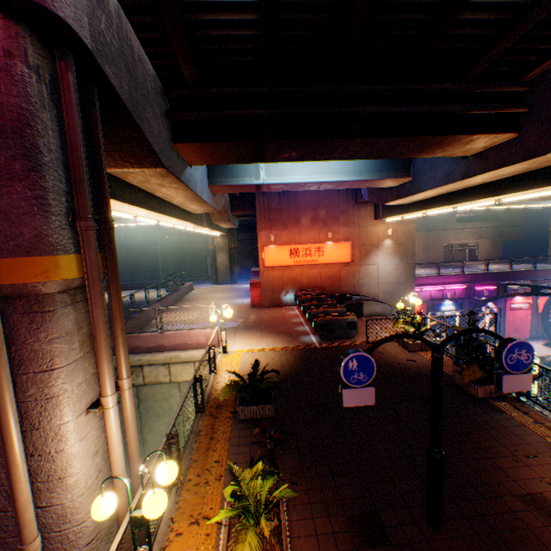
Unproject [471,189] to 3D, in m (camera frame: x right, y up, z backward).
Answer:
(8.15, 3.56, -11.46)

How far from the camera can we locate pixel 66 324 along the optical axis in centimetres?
382

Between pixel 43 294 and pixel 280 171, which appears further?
pixel 280 171

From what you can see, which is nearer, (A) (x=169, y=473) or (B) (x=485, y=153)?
(A) (x=169, y=473)

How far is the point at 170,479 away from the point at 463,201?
549 inches

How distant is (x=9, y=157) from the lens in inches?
129

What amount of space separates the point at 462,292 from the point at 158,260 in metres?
41.1

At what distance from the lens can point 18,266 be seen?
3422 millimetres

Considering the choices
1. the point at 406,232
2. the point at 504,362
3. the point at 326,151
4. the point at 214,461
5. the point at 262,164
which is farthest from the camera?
the point at 406,232

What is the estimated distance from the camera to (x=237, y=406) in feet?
25.2

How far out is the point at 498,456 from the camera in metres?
6.08

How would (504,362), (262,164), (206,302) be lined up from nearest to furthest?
(504,362), (262,164), (206,302)

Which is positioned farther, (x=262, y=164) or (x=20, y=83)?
(x=262, y=164)

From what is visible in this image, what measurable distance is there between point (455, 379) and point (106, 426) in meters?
9.78

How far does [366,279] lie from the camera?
21594 mm

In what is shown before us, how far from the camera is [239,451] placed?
6.62m

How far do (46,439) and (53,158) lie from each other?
3.77 meters

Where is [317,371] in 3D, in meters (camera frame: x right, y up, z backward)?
(1.58, -3.64, -10.45)

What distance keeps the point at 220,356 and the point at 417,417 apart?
7.92 meters

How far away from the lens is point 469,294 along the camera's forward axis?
26031 mm

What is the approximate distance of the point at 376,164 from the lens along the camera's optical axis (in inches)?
514

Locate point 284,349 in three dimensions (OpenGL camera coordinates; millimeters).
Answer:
(417, -3434, -12703)

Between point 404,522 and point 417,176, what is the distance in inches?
497
